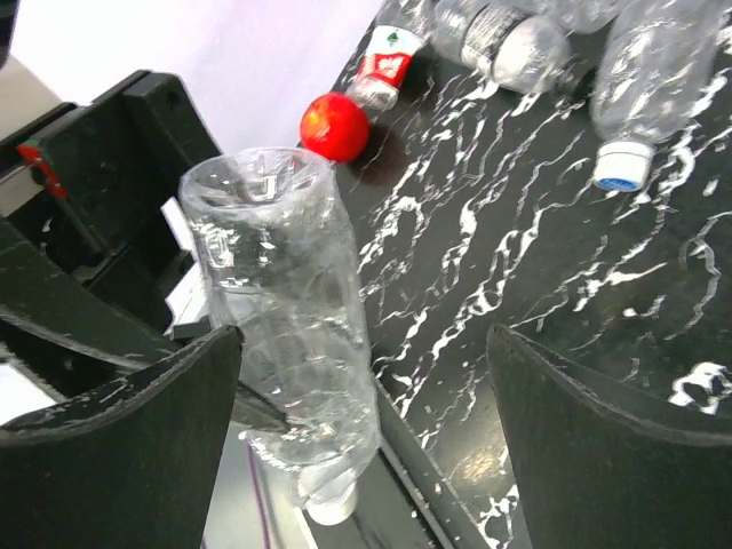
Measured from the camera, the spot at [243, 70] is 0.58 meters away.
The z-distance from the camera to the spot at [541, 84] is 0.36 meters.
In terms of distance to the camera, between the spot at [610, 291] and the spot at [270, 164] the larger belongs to the spot at [610, 291].
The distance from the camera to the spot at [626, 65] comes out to 0.30 meters.
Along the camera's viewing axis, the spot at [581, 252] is 0.34 meters out.
